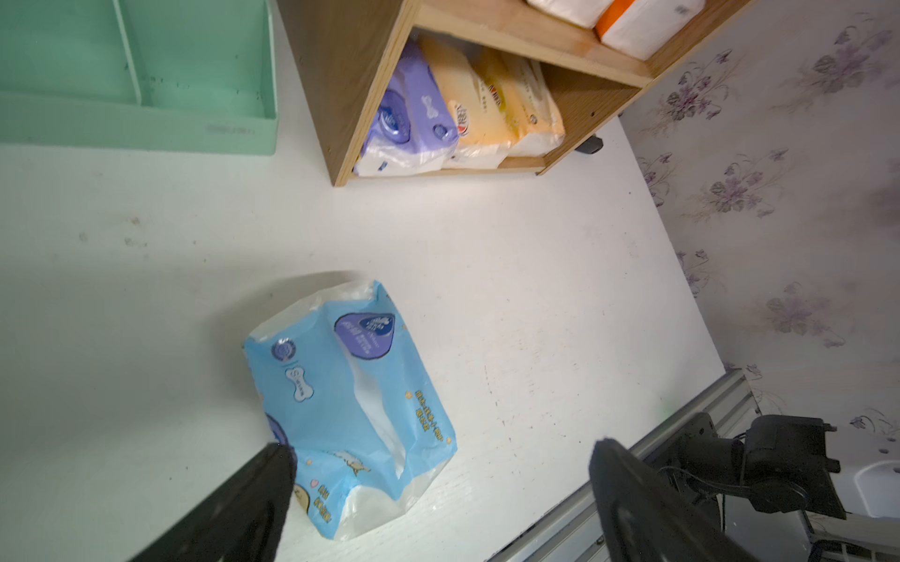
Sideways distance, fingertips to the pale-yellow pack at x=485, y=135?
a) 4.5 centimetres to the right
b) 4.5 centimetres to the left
a) 4.5 centimetres to the right

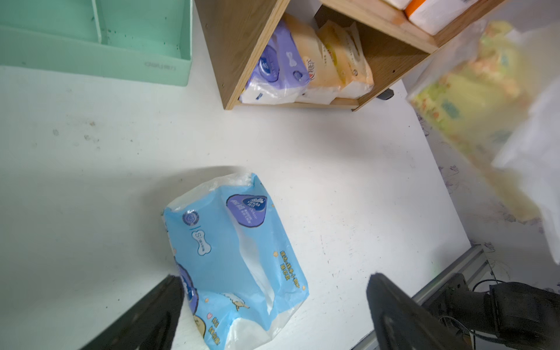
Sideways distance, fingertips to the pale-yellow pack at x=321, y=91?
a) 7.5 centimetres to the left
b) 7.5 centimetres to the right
b) 7.5 centimetres to the right

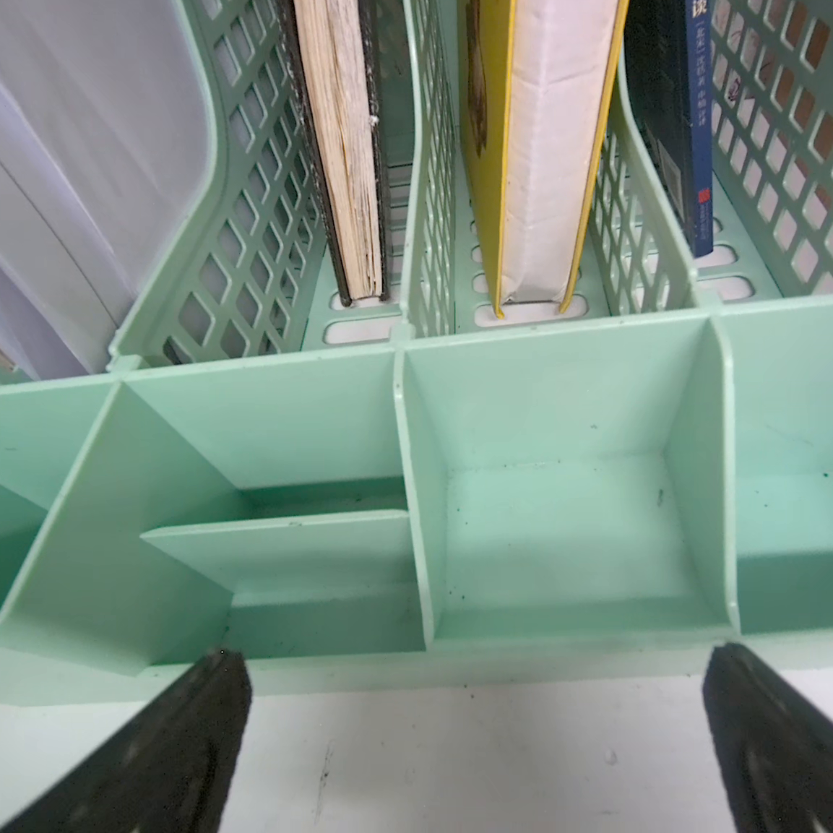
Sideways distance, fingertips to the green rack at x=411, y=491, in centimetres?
1.8 centimetres to the left

